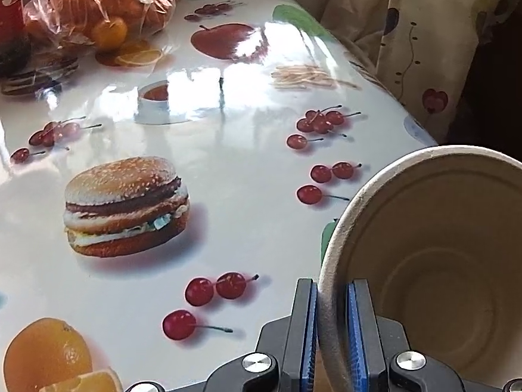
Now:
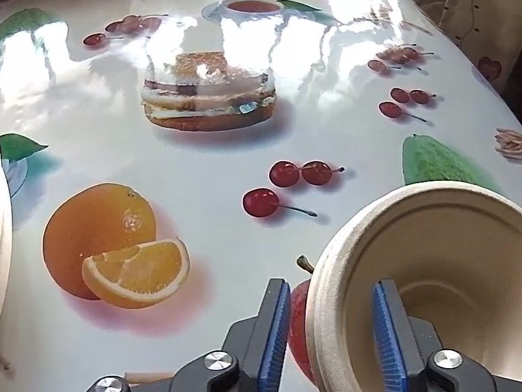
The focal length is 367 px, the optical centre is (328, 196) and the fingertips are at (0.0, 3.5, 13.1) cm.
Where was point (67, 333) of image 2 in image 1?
out of view
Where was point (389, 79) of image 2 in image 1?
[310, 156]
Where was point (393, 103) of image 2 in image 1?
[313, 185]
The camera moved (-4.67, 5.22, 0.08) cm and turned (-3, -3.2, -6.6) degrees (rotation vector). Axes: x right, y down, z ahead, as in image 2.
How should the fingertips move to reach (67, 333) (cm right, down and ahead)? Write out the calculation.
Match in image 1: out of view, so can't triangulate
Depth: about 12.9 cm
Right of the camera: about -12.1 cm
Down from the camera: about 6.3 cm
From the fingertips = (right, down, depth) - fingertips = (-12.1, 6.3, 12.9) - (0.0, 3.5, 13.1) = (-12.1, 2.8, -0.2) cm
Between the fingers? no
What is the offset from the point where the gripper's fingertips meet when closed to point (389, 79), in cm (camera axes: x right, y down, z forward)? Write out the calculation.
Match in image 1: (310, 156)
Lens distortion: too large to triangulate
Depth: about 30.9 cm
Right of the camera: about 5.4 cm
Down from the camera: about -10.3 cm
From the fingertips = (right, down, depth) - fingertips = (5.4, -10.3, 30.9) - (0.0, 3.5, 13.1) = (5.4, -13.8, 17.8) cm
Between the fingers? no
